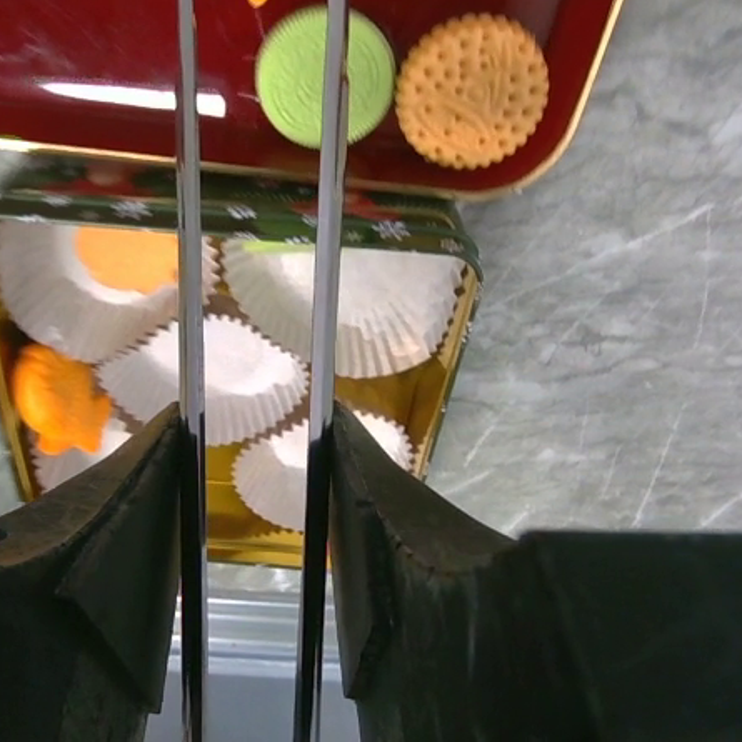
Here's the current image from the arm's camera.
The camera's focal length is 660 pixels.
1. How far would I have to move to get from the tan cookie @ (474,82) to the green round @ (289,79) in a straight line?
0.059 metres
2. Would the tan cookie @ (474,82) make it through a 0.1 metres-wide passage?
Yes
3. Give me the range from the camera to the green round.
0.213 metres
